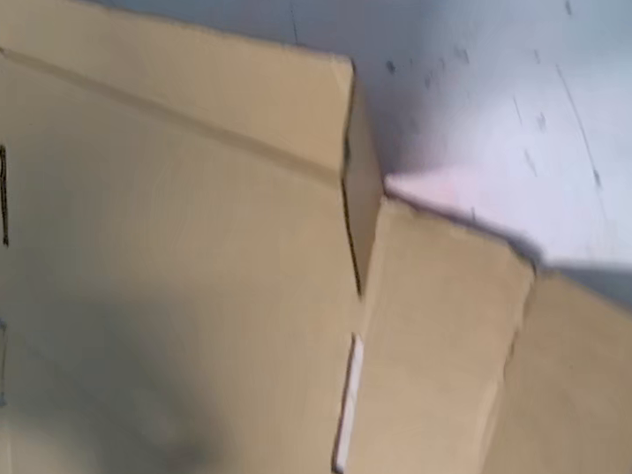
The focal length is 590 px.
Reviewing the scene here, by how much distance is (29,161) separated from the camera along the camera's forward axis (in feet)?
1.25

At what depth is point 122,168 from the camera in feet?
1.04

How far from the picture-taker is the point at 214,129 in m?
0.27

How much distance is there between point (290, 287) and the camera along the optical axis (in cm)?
24.6

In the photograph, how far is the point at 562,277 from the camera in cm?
16.5

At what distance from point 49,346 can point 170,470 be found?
4.82 inches

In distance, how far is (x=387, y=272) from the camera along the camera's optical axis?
21.0cm

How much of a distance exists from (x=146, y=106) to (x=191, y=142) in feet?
0.12

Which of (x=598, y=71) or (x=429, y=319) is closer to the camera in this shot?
(x=598, y=71)

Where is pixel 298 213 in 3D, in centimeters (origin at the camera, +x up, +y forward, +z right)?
(0.8, 23.8, -0.4)

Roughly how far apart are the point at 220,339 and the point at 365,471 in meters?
0.09

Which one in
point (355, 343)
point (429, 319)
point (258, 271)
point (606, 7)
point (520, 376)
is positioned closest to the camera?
point (606, 7)

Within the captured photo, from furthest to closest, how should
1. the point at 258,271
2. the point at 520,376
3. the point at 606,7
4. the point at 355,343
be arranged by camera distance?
the point at 258,271, the point at 355,343, the point at 520,376, the point at 606,7

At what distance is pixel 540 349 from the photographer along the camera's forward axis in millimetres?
172

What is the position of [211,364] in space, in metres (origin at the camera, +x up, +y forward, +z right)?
(-0.056, 0.288, -0.045)

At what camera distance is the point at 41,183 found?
37.5cm

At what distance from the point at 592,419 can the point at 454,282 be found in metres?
0.06

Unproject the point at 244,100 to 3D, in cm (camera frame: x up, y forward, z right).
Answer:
(4.9, 24.3, -2.5)

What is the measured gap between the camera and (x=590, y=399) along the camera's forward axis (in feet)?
0.53

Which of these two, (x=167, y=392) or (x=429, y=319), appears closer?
(x=429, y=319)

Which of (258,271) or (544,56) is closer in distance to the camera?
(544,56)

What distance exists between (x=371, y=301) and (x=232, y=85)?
0.10 metres

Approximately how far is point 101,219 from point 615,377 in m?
0.27
